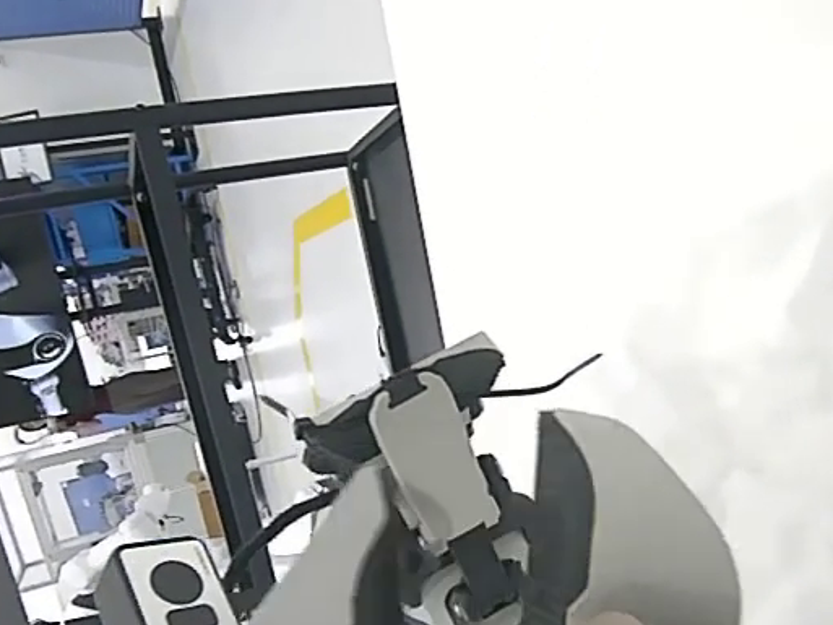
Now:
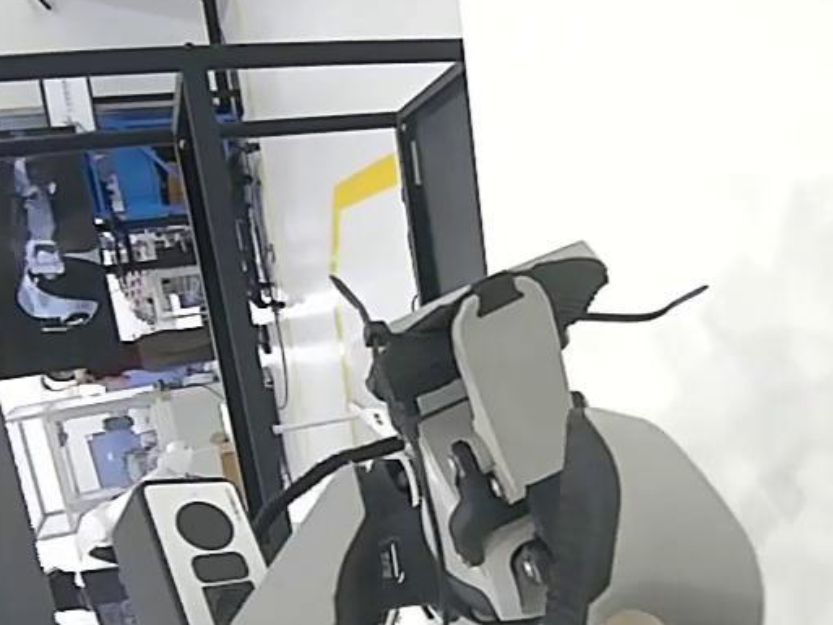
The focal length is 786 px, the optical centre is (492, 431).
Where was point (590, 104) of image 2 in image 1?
[516, 154]
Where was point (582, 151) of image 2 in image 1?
[513, 198]
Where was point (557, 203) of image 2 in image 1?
[495, 245]
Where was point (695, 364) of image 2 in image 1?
[628, 392]
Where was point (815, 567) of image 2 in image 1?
[746, 573]
